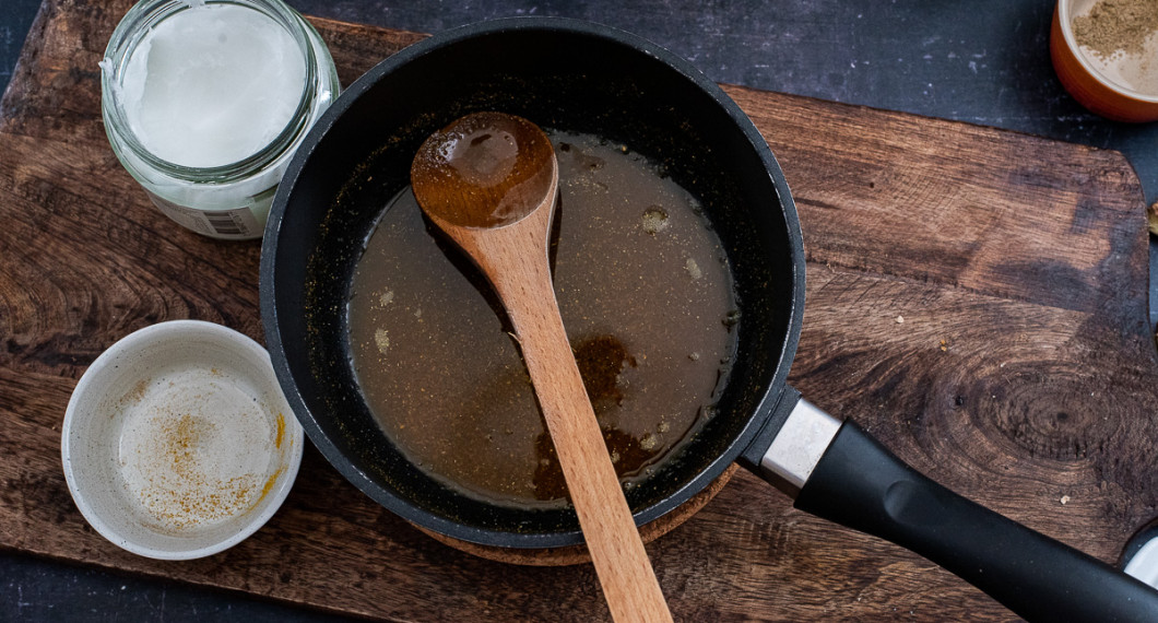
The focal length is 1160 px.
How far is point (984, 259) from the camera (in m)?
0.436
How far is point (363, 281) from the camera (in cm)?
42.8
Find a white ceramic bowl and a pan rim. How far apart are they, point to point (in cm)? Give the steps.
White ceramic bowl: pixel (180, 442), depth ≈ 42.1 cm
Pan rim: pixel (455, 39), depth ≈ 38.4 cm
Offset in the image plane ≈ 17.1 cm
Depth offset = 42.1 - 38.4 = 3.7 cm
Straight-line distance = √(offset in the image plane² + depth offset²) = √(17.1² + 3.7²) = 17.5 cm
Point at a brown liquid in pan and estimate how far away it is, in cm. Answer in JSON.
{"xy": [605, 314], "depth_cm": 41.8}
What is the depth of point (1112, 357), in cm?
43.3
